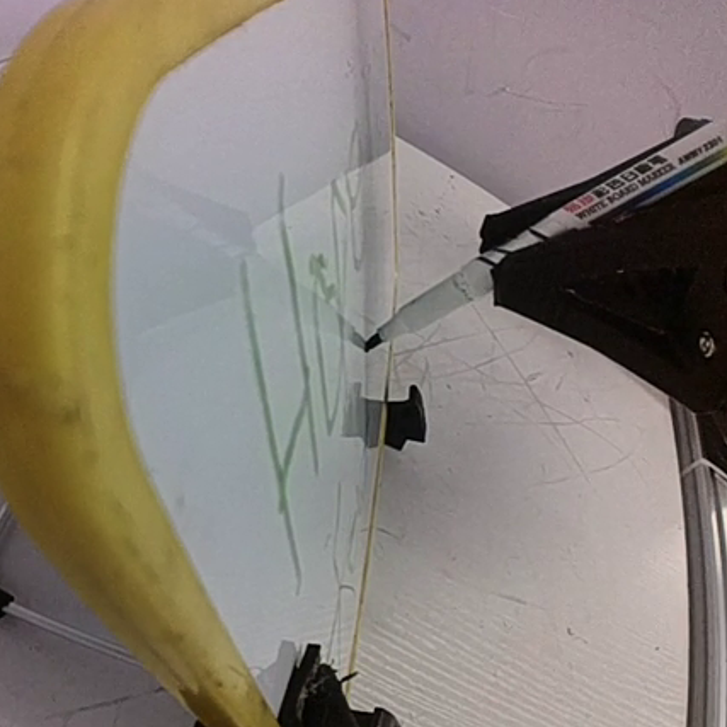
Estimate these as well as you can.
Query: Determine if the end effector, advanced 14 centimetres along its pointing direction, would still be short of the marker. Write 1 for yes and 0 for no.
Result: 0
Query: in my own camera frame should I move up or down so I'm pointing straight at the marker
Result: Up.
Query: The marker sideways from the fingers: how far?
Result: Right 11.0 centimetres.
